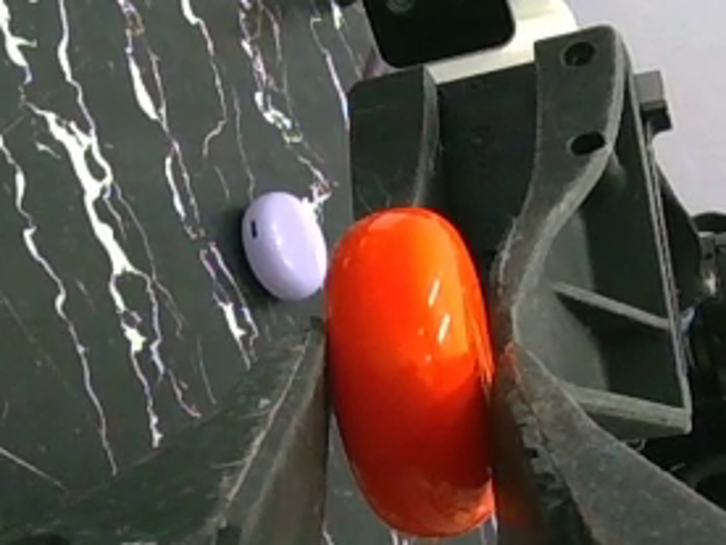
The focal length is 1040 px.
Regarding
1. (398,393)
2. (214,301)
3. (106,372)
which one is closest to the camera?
(398,393)

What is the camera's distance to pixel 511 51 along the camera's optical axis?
289 mm

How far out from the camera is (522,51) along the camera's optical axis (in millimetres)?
289

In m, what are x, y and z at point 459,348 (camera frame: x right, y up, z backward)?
(0.013, -0.010, -0.140)

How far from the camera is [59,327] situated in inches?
13.43

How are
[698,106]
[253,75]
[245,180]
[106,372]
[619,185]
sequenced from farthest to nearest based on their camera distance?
[698,106] > [253,75] > [245,180] > [106,372] > [619,185]

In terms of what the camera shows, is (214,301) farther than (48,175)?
Yes

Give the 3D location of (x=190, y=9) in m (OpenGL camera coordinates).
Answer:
(-0.079, 0.122, -0.479)

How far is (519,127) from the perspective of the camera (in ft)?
0.852

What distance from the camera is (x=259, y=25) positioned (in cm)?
53.7

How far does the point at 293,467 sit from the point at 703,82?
665 mm

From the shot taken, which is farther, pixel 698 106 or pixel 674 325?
pixel 698 106

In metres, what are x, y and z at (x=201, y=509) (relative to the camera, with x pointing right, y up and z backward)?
(-0.013, -0.020, -0.088)

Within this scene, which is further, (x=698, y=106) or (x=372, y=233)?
(x=698, y=106)

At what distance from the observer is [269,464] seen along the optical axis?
3.86 inches

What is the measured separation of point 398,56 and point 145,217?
0.146 metres

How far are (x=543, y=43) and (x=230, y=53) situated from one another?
0.273 m

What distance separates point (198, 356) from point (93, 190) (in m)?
0.076

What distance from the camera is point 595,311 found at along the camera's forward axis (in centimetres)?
20.9

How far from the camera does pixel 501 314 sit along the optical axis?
0.168 m

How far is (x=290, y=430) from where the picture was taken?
0.357 feet

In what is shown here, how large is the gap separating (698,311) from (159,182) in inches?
8.58
